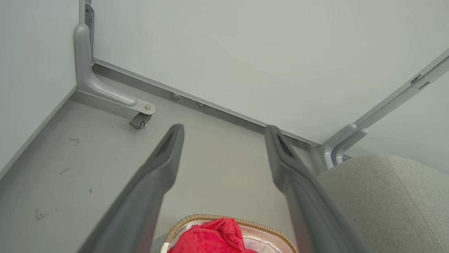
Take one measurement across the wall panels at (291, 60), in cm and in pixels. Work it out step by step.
Actual size: about 101.3 cm
Edge pixels: (105, 60), (432, 60)
Size in the image = 432 - 105 = 327 px
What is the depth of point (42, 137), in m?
0.476
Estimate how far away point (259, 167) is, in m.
0.738
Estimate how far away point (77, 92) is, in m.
0.598
